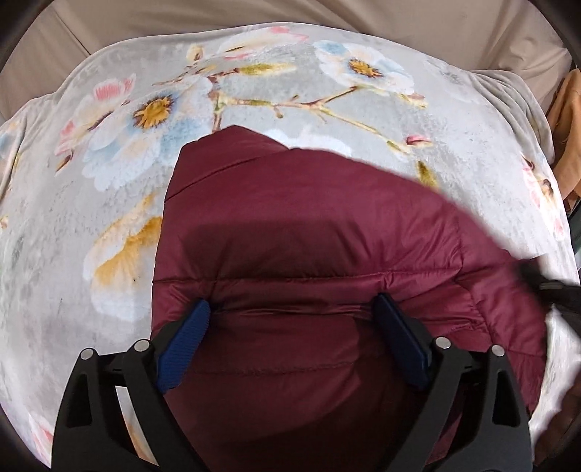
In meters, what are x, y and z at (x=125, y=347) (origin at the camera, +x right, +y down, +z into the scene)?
(-0.132, 0.088, 0.128)

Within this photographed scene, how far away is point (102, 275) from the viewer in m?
0.151

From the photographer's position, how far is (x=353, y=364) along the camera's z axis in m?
0.098

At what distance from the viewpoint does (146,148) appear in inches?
8.45

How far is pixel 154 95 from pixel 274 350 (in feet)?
1.203

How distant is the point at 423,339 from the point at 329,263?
0.061m

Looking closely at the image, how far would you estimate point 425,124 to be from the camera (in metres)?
0.232

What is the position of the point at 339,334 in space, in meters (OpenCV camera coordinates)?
(0.026, 0.051, 0.109)

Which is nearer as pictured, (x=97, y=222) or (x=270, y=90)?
(x=97, y=222)

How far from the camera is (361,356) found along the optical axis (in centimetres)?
10.0

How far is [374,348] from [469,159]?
0.928 ft

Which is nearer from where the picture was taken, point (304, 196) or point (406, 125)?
point (304, 196)

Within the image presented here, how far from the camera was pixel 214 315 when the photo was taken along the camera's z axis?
0.381ft

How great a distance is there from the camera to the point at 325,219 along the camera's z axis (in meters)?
0.113

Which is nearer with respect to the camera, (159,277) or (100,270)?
(159,277)

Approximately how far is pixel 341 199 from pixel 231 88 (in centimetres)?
23.6

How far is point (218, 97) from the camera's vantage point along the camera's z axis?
23.6 centimetres

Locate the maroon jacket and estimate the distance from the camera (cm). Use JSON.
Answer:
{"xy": [309, 254], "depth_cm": 11.4}
